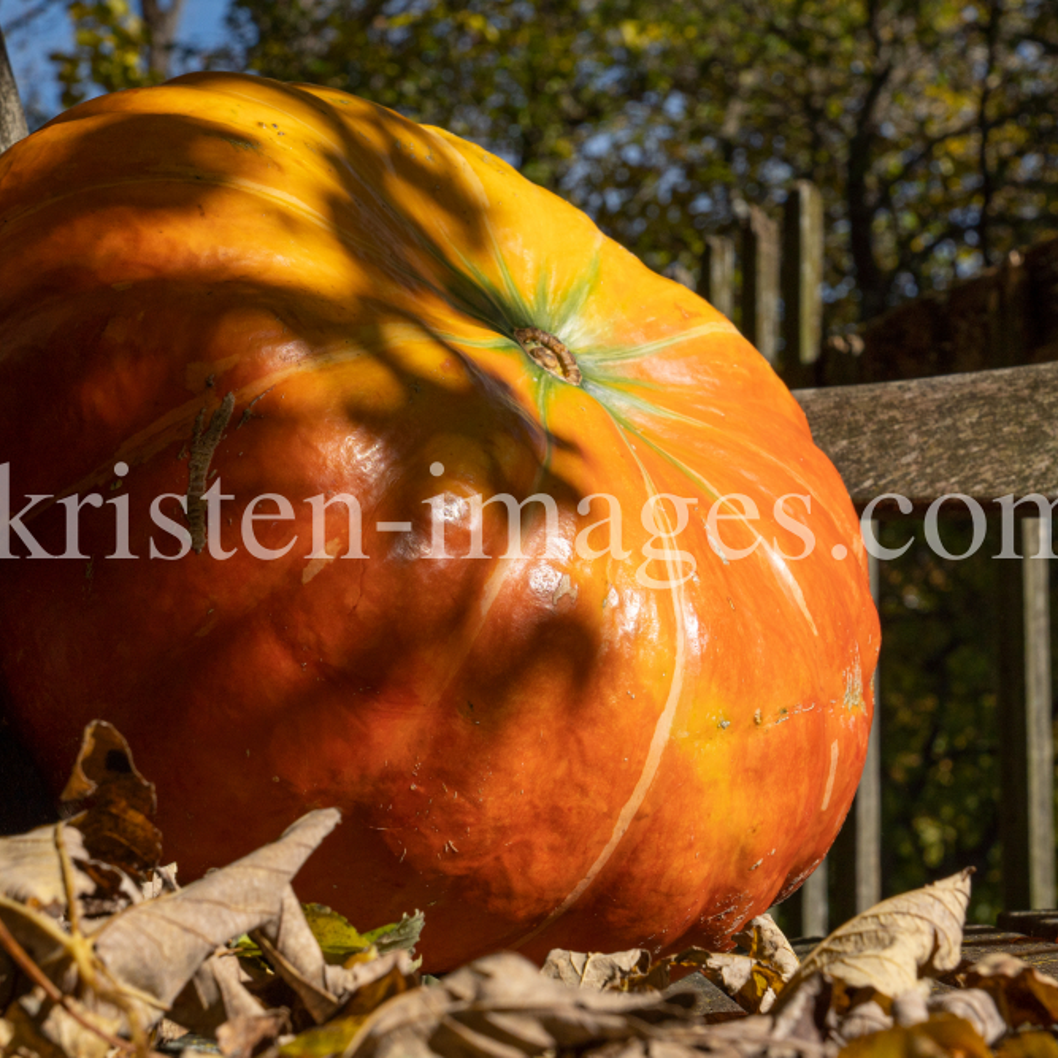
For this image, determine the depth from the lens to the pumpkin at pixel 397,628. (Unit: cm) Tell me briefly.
Looks like 65.0 cm.
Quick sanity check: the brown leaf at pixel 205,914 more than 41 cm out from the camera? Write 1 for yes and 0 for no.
1
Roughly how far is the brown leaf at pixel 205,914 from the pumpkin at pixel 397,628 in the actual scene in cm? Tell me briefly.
That's roughly 14.7 cm.
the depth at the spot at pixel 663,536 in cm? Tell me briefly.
Close to 70.2 cm.
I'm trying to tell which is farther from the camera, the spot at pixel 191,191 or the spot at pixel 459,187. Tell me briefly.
That would be the spot at pixel 459,187.
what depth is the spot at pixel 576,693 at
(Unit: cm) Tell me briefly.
66.2 cm or so.
